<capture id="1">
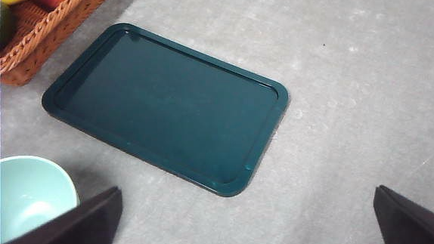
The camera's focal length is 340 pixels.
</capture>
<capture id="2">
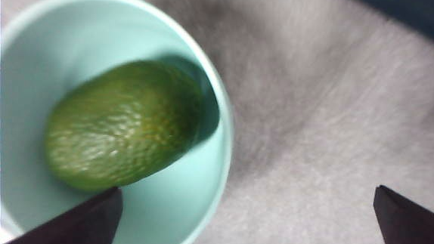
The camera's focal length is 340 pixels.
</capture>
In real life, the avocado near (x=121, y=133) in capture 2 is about 0.073 m long.
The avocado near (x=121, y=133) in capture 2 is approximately 0.050 m in width.
